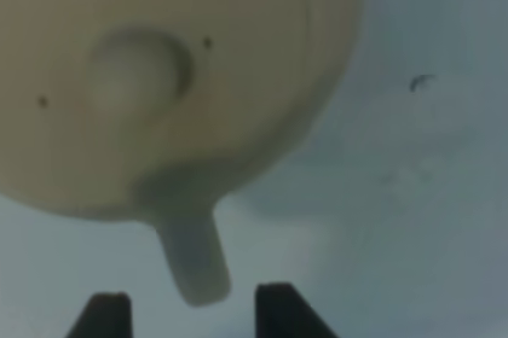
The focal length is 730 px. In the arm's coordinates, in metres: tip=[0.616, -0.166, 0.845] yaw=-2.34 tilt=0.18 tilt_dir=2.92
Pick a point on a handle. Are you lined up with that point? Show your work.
Handle: at (189, 235)
Spot straight below the gripper: (158, 232)
Offset right in the picture ≈ 0.006 m
Offset up in the picture ≈ -0.002 m
Picture right, in the arm's axes = (cos(yaw), sin(yaw)) = (cos(-2.34), sin(-2.34)) = (-0.696, -0.718)
Picture up, in the arm's axes = (-sin(yaw), cos(yaw)) = (0.718, -0.696)
Move = offset right × picture right + offset up × picture up = 0.006 × (-0.696, -0.718) + (-0.002) × (0.718, -0.696) = (-0.006, -0.003) m
Goal = tip + move = (0.616, -0.166) + (-0.006, -0.003) = (0.610, -0.169) m
Length of the move = √((-0.006)² + (-0.003)²) = 0.007 m
Lined up (within 0.02 m)? 0.007 < 0.02, so yes
